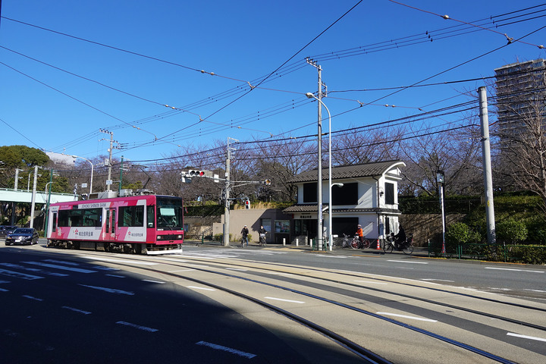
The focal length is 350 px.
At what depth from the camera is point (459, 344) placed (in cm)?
526

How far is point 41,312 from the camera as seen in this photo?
720 cm

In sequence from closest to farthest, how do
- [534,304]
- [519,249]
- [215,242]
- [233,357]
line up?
[233,357]
[534,304]
[519,249]
[215,242]

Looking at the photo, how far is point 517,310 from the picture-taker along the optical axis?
7660 millimetres

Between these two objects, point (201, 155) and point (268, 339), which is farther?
point (201, 155)

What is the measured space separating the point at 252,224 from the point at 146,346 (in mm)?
32077

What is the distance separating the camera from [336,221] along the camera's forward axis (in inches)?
1240

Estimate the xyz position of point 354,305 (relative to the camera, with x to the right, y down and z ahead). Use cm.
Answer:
(180, 273, 780)

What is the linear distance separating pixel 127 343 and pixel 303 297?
14.6ft

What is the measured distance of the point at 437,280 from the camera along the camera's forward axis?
1223cm

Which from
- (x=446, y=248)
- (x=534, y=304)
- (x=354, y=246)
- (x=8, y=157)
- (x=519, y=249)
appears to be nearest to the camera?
(x=534, y=304)

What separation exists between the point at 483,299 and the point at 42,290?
11.5 m

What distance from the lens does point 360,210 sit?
29453mm

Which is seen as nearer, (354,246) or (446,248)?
(446,248)

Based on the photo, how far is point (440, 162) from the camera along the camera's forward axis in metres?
34.1

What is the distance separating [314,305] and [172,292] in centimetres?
372

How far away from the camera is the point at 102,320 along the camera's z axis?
6.51 meters

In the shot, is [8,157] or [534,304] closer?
[534,304]

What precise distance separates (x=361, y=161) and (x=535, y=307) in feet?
109

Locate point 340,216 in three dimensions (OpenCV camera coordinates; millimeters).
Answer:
(5942, 3021, 31016)

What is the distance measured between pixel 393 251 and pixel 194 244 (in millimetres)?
19620

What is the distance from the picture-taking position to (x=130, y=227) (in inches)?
812

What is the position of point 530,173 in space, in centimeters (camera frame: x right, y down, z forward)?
(1419, -48, 1953)
